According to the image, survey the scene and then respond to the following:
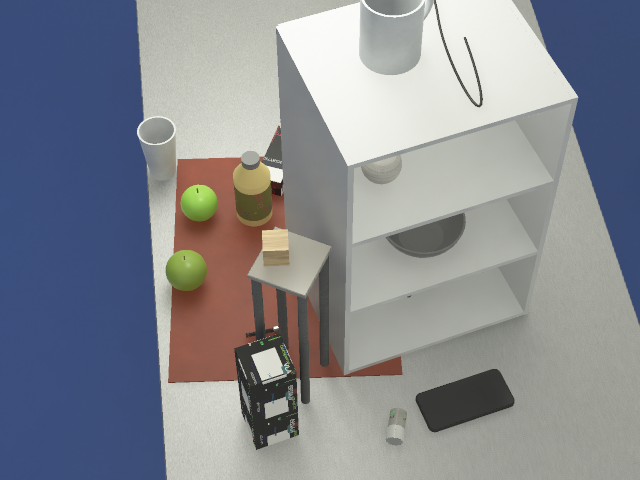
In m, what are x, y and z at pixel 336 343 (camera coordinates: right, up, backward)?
(0.025, -0.159, -1.922)

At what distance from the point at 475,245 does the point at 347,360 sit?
262 millimetres

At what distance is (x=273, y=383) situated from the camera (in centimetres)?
173.2

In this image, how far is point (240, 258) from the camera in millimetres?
2074

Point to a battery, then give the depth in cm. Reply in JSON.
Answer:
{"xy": [396, 426], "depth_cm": 186.0}

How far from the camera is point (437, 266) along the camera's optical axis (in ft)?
6.067

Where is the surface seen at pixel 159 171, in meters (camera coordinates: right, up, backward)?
(-0.277, 0.118, -2.154)

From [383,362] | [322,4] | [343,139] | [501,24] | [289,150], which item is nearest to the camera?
[343,139]

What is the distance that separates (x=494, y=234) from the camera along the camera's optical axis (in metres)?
1.884

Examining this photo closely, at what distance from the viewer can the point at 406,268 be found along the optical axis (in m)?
1.847

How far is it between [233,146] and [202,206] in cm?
18.7

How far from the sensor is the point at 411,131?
156.7 centimetres

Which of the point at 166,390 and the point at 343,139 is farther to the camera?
the point at 166,390

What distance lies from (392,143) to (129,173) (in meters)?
1.582

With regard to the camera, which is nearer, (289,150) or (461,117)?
(461,117)

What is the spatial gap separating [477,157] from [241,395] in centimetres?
48.9

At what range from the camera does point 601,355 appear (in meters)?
1.961

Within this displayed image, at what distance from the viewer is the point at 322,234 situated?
178.7cm

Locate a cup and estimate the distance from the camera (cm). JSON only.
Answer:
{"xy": [159, 146], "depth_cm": 209.2}
